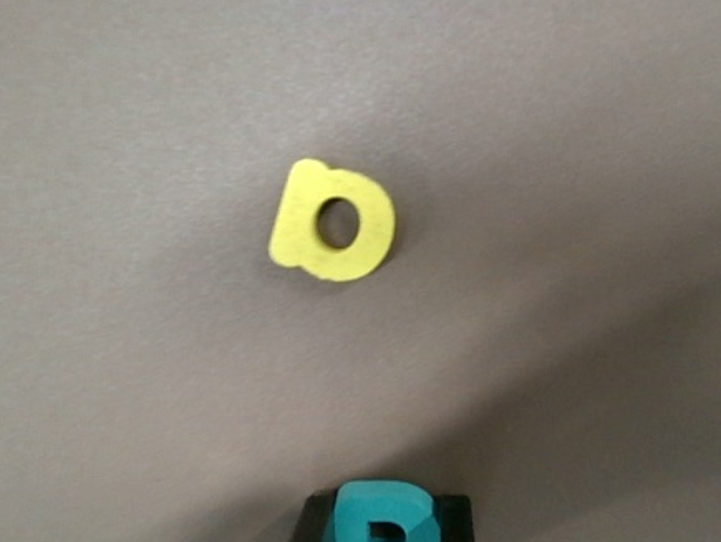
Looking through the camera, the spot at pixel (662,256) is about 142 mm away.
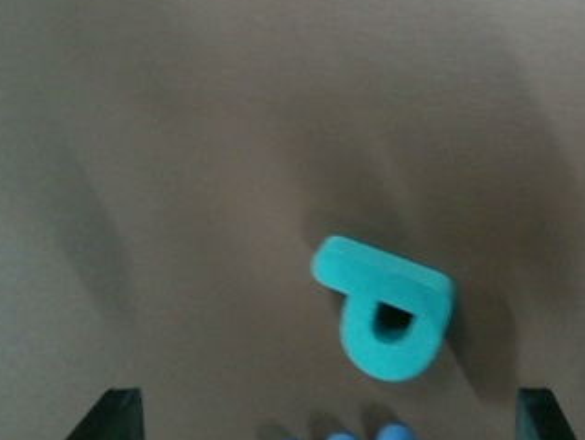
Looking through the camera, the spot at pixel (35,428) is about 202 mm away.
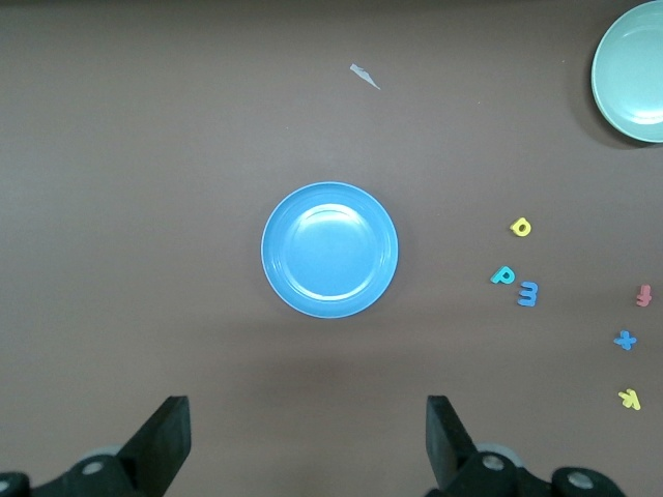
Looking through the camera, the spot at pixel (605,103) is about 589 mm away.
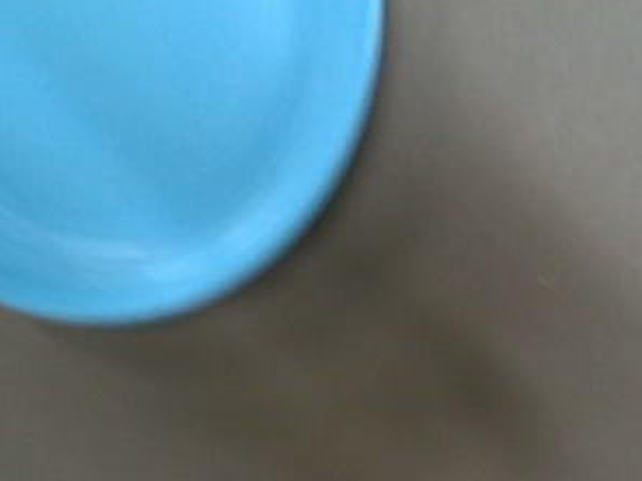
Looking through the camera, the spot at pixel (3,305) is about 314 mm away.
